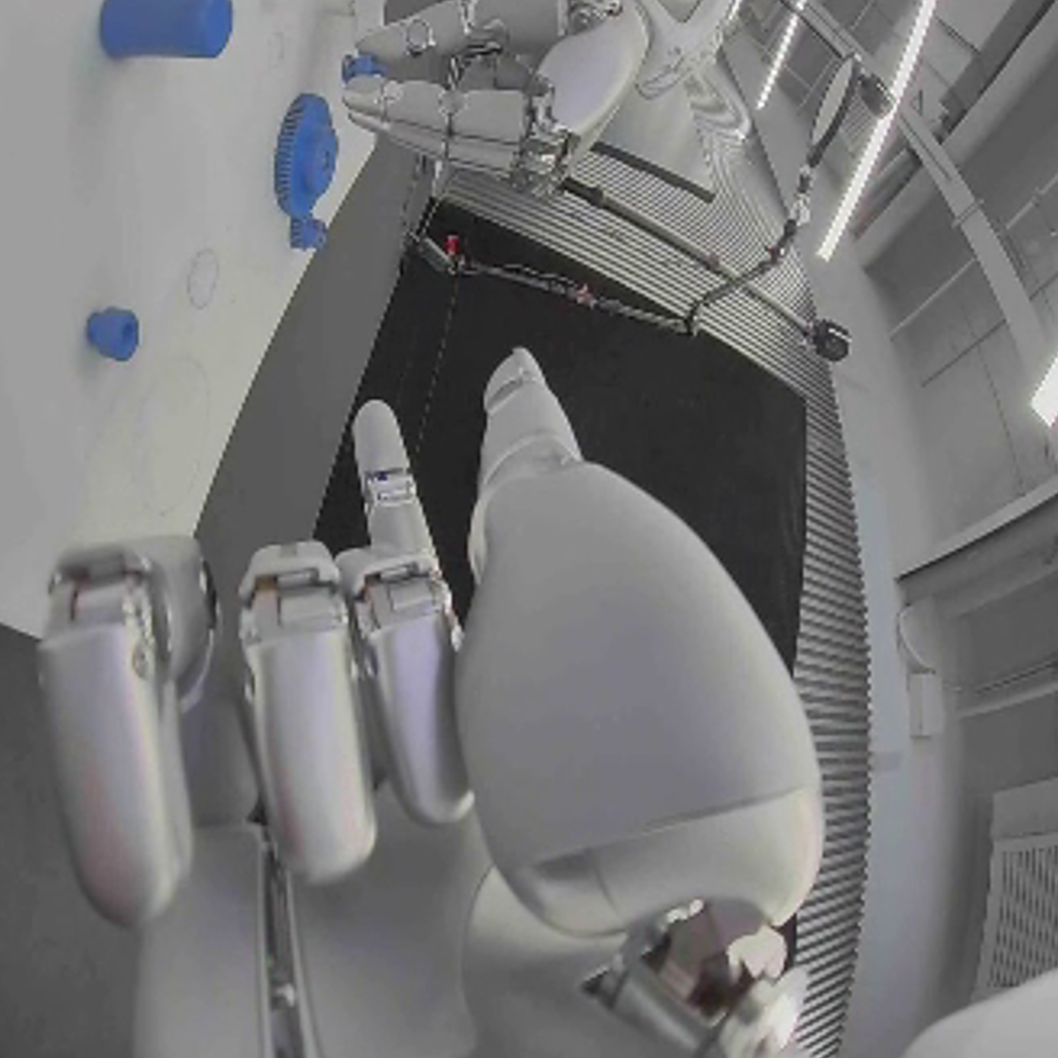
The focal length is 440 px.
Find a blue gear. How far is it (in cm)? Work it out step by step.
Position in the image: (301, 153)
Edge pixels: (306, 95), (306, 214)
Size in the image = 214 - 95 = 119 px
True size ≈ 6.0 cm
Depth = focal length * true size / size in the image = 440 * 6.0 / 119 = 22.2 cm
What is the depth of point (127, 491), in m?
0.15
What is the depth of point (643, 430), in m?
0.95
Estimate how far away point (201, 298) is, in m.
0.18
